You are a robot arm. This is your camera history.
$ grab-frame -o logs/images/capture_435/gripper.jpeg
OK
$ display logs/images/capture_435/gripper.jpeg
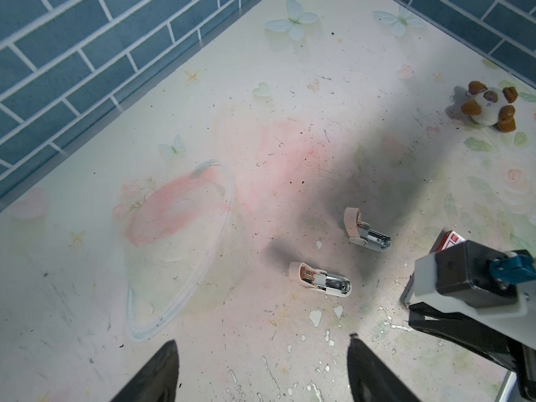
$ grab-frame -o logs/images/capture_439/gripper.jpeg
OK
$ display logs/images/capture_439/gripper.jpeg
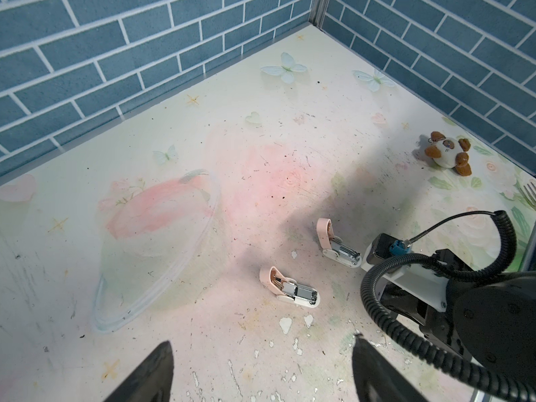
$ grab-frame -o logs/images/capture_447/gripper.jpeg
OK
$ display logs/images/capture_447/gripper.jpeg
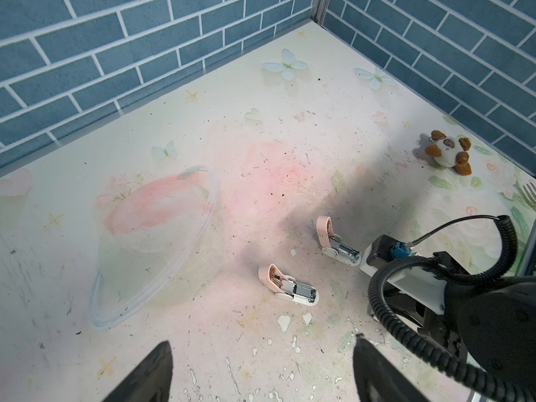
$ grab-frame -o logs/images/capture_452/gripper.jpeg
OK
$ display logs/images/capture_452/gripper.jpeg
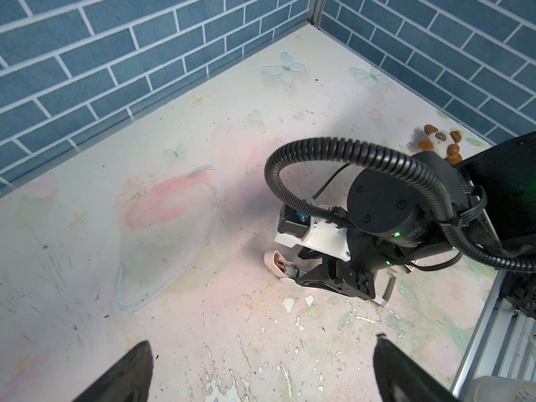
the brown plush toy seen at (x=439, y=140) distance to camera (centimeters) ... 52
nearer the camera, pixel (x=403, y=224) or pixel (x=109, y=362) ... pixel (x=403, y=224)
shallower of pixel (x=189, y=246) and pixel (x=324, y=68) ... pixel (x=189, y=246)
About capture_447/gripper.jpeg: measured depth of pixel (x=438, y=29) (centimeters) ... 58
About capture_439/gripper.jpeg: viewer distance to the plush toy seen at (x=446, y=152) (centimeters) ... 49
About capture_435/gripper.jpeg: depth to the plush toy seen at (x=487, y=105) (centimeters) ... 43
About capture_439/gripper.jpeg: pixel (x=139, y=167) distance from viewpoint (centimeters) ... 40
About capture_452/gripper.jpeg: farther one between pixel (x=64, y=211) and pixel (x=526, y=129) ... pixel (x=526, y=129)
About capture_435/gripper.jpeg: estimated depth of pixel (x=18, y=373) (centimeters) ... 27
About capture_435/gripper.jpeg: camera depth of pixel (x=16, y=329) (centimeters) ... 28
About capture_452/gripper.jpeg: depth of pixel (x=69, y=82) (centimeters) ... 39
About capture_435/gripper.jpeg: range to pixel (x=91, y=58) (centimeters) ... 36
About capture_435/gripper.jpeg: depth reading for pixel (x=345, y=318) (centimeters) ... 32
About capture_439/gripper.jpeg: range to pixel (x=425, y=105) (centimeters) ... 60
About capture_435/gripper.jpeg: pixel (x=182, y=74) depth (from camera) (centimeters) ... 45
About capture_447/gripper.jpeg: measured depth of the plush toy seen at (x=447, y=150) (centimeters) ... 49
